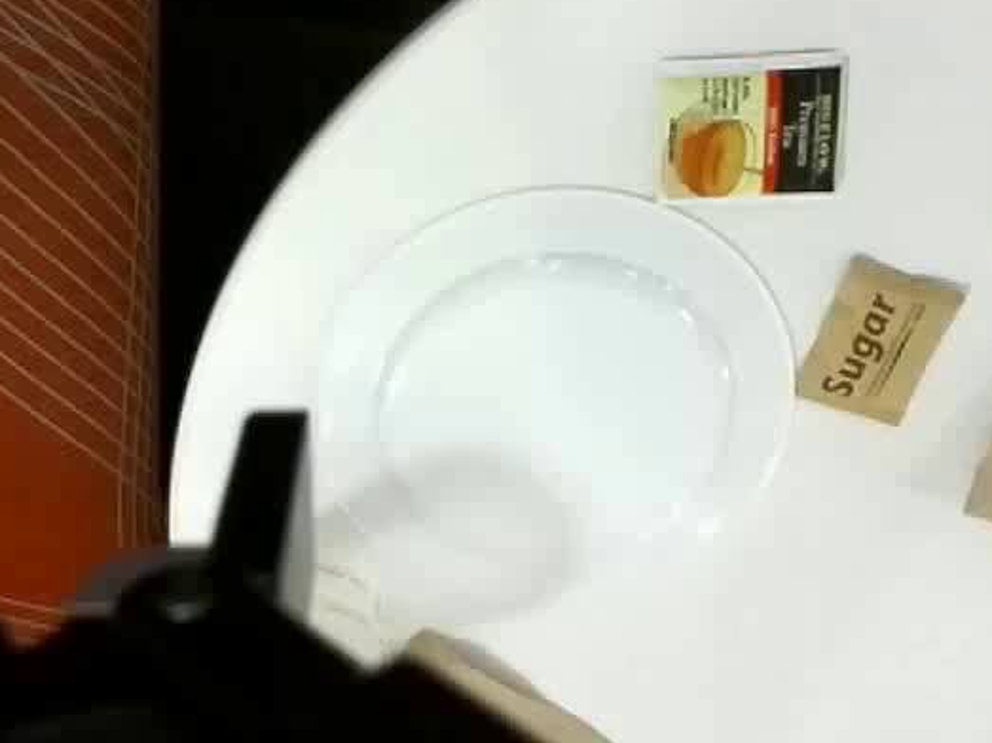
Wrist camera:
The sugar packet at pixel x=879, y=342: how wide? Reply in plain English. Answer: 4.6 cm wide.
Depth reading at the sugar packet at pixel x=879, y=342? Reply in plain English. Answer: It's about 53.7 cm away.
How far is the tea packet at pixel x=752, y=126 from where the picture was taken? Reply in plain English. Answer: 49.6 cm.
